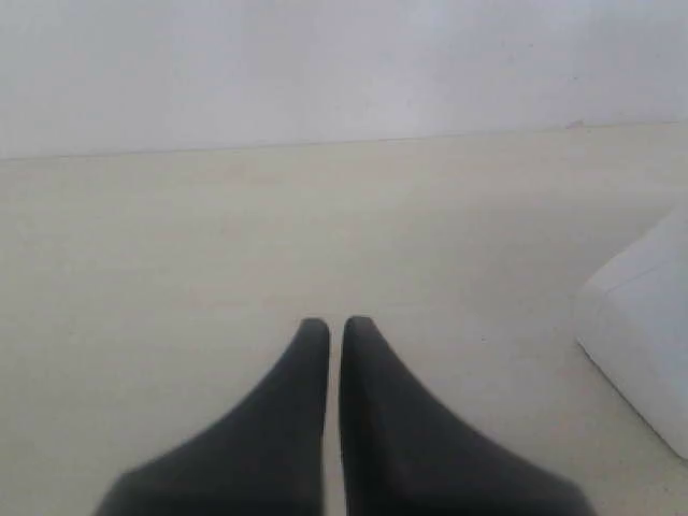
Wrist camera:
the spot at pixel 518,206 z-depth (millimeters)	533
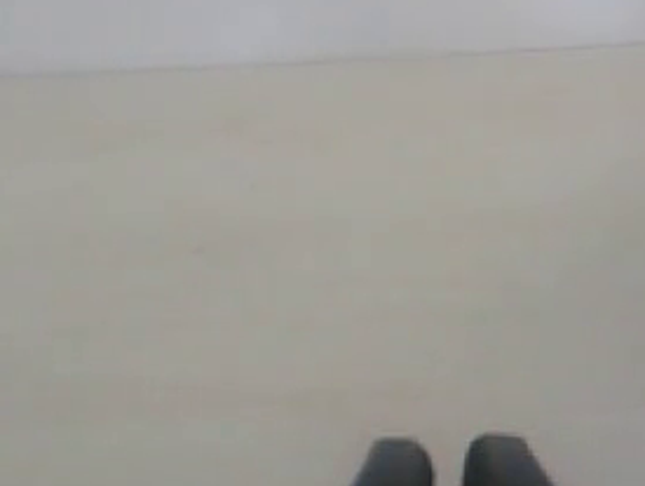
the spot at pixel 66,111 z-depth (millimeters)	648
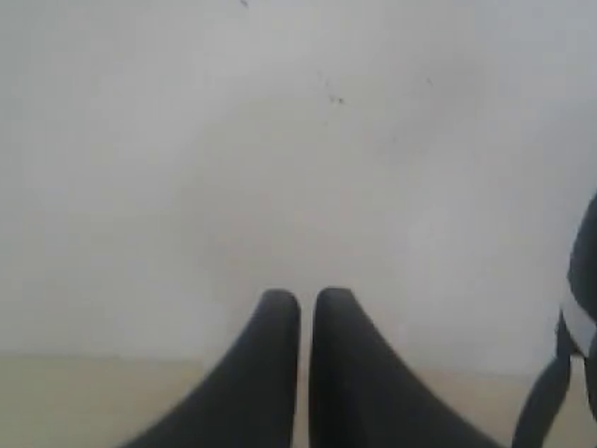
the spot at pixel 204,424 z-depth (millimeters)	74
